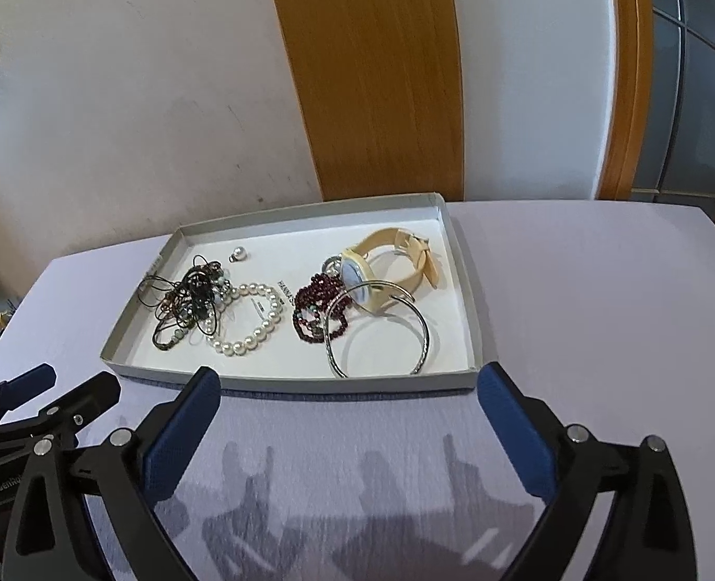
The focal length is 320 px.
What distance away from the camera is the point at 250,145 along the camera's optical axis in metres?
0.33

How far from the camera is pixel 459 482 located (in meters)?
0.15

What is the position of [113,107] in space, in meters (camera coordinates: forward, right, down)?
(0.278, -0.315, -0.233)

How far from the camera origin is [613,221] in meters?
0.28

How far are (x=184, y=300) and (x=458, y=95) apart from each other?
328 mm

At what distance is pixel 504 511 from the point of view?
0.13 m

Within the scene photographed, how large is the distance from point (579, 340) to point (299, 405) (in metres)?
0.20

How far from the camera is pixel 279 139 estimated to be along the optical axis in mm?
325

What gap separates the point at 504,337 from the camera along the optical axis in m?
0.21

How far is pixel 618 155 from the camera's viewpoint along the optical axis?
0.918 feet

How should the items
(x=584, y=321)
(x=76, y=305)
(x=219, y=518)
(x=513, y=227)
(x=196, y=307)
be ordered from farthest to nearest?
1. (x=76, y=305)
2. (x=513, y=227)
3. (x=196, y=307)
4. (x=584, y=321)
5. (x=219, y=518)

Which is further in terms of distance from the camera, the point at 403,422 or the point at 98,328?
the point at 98,328

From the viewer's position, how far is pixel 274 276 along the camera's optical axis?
0.953 feet

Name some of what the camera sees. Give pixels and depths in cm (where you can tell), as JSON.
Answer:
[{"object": "shallow grey tray", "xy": [298, 385], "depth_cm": 18.9}, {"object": "silver bangle", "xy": [377, 335]}, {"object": "pearl bracelet", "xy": [251, 324]}, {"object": "dark red bead bracelet", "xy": [316, 311]}, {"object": "beige watch", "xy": [392, 267], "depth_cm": 27.6}]

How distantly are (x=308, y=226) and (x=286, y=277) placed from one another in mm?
70

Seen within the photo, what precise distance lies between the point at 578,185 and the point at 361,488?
16.20 inches

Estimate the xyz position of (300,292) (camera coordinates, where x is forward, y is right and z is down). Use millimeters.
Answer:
(264, -47, 2)

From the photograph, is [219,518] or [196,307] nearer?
[219,518]
